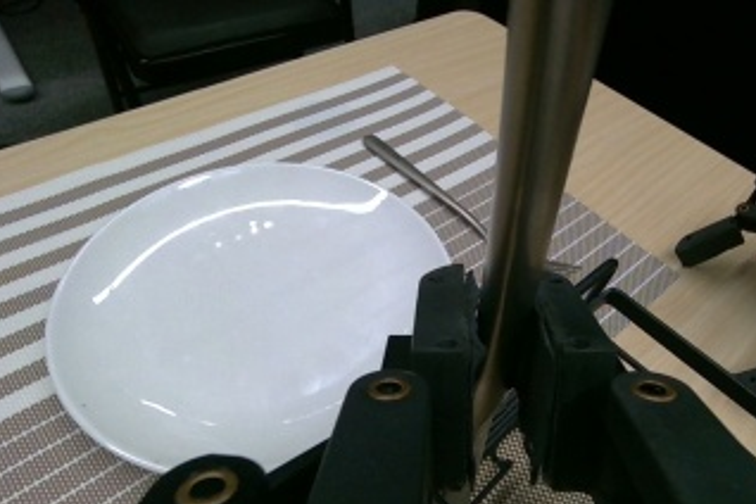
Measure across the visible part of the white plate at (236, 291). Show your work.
Physical span ≈ 19.5 cm
Edges: (117, 453), (338, 173)
Span in pixels = √((338 − 117)² + (453 − 173)²) = 357 px
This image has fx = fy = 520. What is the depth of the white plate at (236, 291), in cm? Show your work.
Depth = focal length × physical span ÷ span in pixels = 520 × 19.5 ÷ 357 = 28.4 cm
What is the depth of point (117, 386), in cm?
23.7
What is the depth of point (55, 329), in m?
0.240
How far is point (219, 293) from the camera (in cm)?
28.0
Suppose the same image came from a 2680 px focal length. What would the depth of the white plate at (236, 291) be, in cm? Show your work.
Depth = focal length × physical span ÷ span in pixels = 2680 × 19.5 ÷ 357 = 146.4 cm
